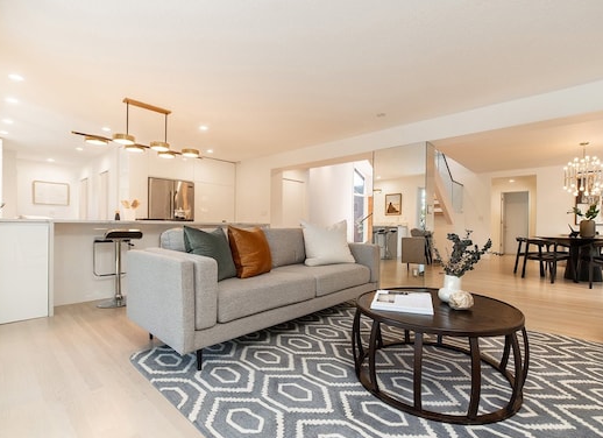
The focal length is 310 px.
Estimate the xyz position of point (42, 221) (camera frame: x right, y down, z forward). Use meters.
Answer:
(-2.37, 0.02, 3.05)

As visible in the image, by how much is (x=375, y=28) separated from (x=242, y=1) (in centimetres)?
94

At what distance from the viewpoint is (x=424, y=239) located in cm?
441

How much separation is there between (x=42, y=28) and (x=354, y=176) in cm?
799

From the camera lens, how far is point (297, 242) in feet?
10.7

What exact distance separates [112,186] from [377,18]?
6.31 m

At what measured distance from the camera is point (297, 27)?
7.21 feet

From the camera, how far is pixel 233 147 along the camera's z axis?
605cm

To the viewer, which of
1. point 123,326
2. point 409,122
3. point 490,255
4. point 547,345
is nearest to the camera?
point 547,345

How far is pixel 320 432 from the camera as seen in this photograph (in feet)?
4.43

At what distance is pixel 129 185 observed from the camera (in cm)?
593

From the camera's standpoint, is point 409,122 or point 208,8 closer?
point 208,8

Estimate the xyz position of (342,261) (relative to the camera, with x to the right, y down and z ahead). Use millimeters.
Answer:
(438, 428, 3150)

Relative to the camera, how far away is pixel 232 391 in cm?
169

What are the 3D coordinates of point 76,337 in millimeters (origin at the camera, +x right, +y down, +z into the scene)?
(-1677, 880, 2502)

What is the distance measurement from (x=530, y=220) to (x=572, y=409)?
9.26 meters

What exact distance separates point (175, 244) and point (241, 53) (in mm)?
1664

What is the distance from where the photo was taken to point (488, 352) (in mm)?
2093

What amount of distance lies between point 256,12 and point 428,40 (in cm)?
131

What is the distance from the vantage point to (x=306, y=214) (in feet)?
25.5

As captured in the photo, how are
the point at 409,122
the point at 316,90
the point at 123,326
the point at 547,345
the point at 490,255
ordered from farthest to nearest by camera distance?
the point at 490,255 → the point at 409,122 → the point at 316,90 → the point at 123,326 → the point at 547,345

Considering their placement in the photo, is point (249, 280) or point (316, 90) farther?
point (316, 90)
